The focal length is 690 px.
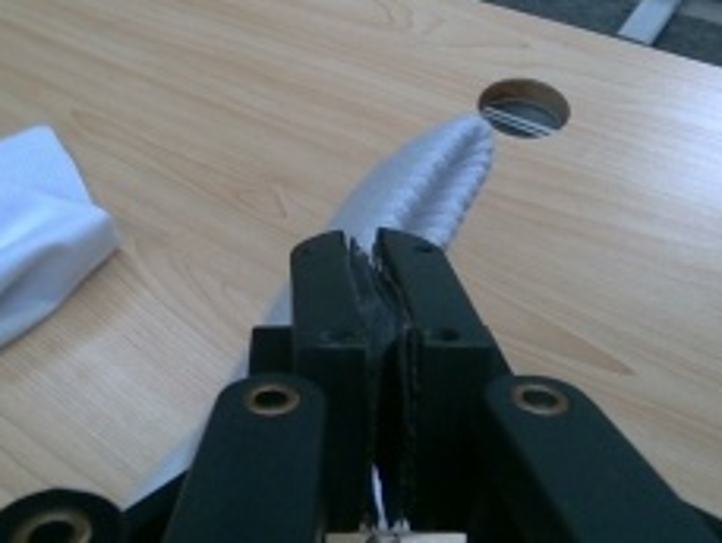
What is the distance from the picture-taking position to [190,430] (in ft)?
0.91

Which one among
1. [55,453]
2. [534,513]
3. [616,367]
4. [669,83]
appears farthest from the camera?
[669,83]

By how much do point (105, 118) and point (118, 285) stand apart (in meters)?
0.12

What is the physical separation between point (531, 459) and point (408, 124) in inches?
13.09

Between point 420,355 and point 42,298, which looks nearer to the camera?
point 420,355

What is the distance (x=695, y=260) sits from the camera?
12.92 inches

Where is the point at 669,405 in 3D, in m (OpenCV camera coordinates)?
(0.122, 0.053, 0.286)

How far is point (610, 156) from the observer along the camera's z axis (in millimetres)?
367

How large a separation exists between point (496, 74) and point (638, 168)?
0.324 feet

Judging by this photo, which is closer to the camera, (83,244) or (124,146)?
(83,244)

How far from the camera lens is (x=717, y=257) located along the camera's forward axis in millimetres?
329

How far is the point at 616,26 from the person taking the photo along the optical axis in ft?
4.62

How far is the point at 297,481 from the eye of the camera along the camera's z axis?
6.0 cm

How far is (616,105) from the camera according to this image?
1.276 feet

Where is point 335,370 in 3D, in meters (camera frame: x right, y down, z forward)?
(-0.003, 0.011, 0.078)

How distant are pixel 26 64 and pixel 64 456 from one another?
0.887 feet

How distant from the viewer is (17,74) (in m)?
0.41

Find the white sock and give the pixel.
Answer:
(408,187)
